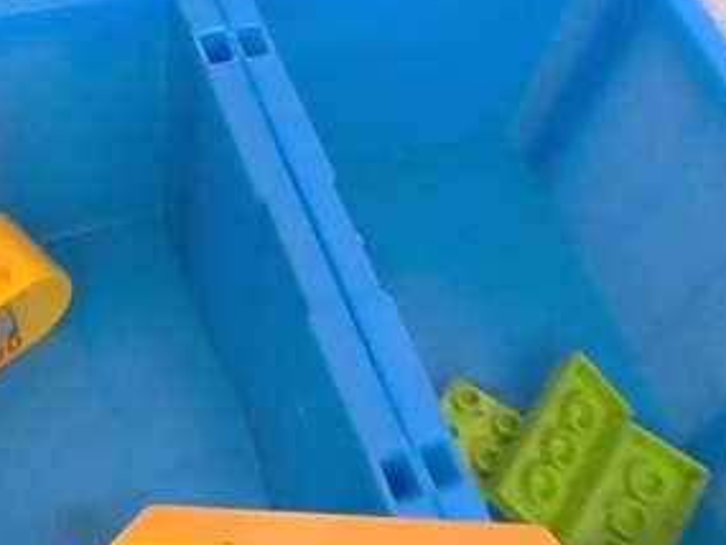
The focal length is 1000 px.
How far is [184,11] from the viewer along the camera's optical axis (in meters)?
0.293

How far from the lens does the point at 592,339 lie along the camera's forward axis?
1.275ft

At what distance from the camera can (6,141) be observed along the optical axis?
1.054ft

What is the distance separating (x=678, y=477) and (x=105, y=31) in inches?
9.52

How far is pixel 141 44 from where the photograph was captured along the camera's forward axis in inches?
12.17

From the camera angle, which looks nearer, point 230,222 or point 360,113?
point 230,222

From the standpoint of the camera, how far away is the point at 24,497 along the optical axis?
31.8 cm

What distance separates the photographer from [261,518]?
8.5cm

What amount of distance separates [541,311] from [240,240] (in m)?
0.145

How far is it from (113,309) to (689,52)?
0.213 m

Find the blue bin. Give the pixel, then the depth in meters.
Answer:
[266, 138], 0.275 meters

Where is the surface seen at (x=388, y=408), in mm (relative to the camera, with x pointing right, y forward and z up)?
(6, 238, -33)

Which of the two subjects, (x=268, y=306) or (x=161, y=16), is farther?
(x=161, y=16)

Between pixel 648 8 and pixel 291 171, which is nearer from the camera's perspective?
pixel 291 171

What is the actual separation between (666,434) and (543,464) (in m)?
0.061

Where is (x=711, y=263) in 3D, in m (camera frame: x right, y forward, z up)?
(0.115, 0.340, 0.002)

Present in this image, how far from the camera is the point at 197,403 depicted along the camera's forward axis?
34.5 centimetres

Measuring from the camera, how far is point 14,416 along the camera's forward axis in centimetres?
33.2
